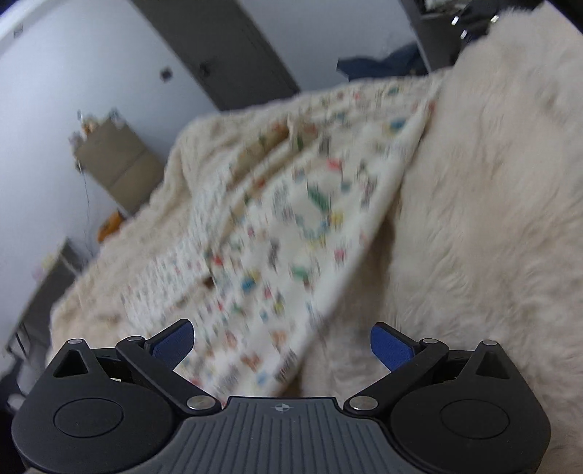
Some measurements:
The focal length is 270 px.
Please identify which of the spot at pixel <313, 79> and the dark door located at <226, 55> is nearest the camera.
The dark door located at <226, 55>.

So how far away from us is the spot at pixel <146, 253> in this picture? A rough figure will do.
0.7 meters.

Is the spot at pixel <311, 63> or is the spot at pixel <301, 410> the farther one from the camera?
The spot at pixel <311, 63>.

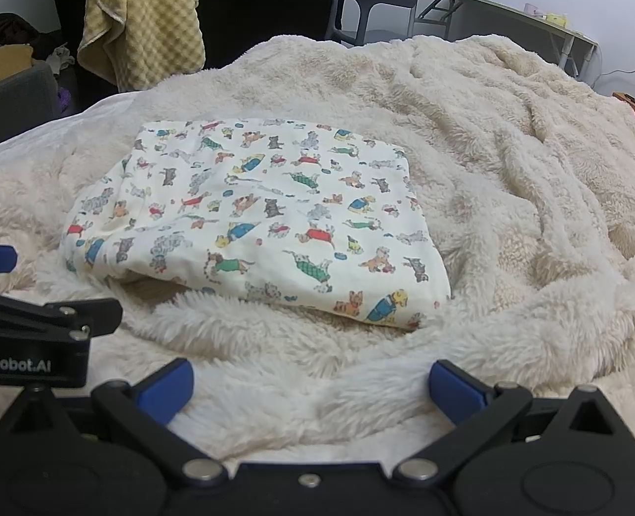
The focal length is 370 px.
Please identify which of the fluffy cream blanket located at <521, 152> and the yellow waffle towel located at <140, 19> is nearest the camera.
The fluffy cream blanket.

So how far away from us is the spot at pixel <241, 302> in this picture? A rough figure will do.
0.2 meters.

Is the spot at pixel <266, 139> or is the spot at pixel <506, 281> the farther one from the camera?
The spot at pixel <266, 139>.

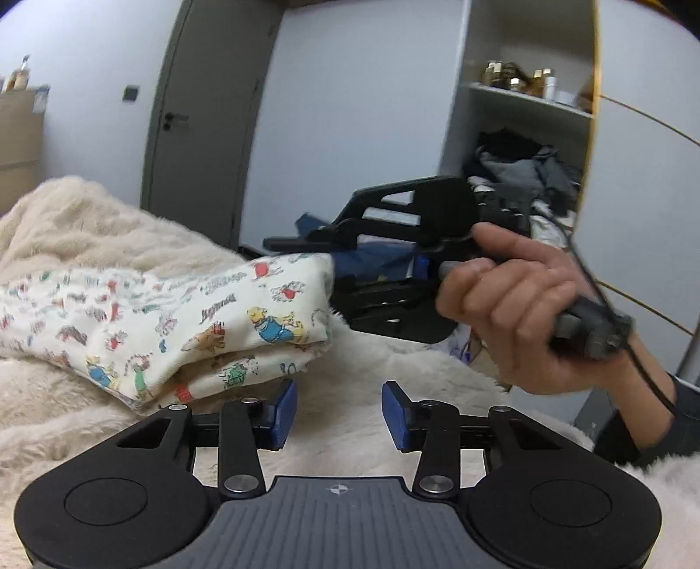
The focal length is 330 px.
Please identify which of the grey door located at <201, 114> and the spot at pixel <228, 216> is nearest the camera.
The grey door located at <201, 114>.

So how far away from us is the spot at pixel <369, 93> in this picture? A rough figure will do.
1.6 meters.

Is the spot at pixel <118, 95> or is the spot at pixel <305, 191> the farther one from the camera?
The spot at pixel <305, 191>.

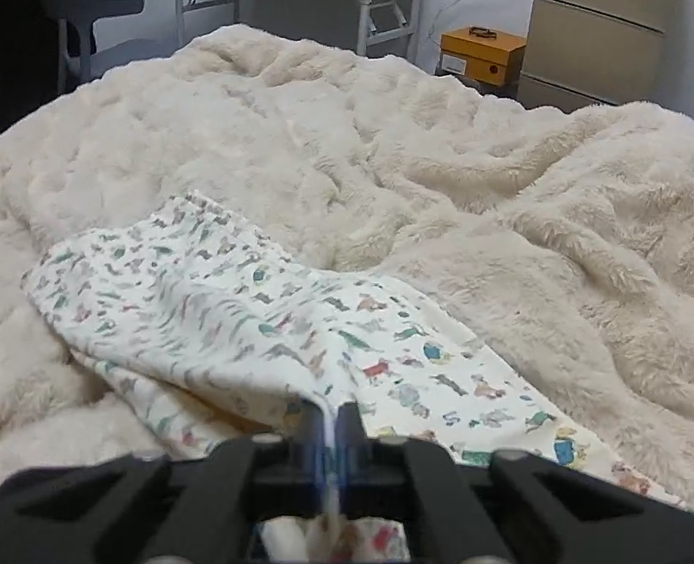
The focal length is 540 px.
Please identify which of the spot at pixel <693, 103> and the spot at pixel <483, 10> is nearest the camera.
The spot at pixel <693, 103>.

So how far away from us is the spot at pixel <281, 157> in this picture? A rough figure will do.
0.8 meters.

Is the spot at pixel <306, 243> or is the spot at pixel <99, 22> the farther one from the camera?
The spot at pixel <99, 22>.

